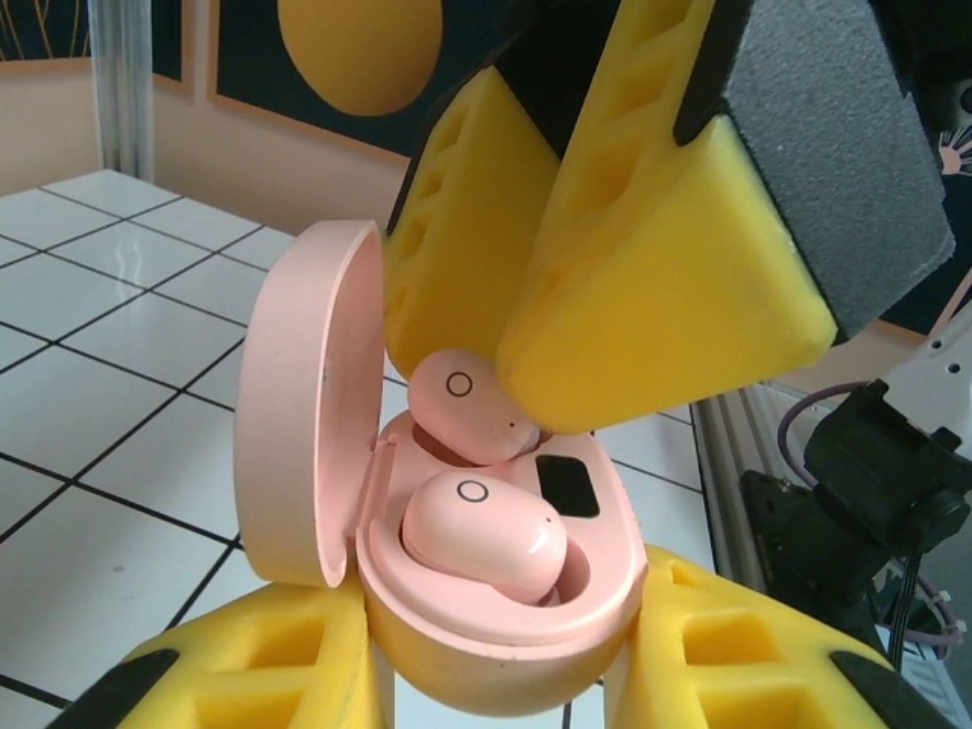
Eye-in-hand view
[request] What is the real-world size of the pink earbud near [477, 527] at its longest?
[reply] about 2.1 cm
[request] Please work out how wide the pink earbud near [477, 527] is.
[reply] about 1.3 cm
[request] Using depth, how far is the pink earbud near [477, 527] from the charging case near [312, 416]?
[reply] about 2.5 cm
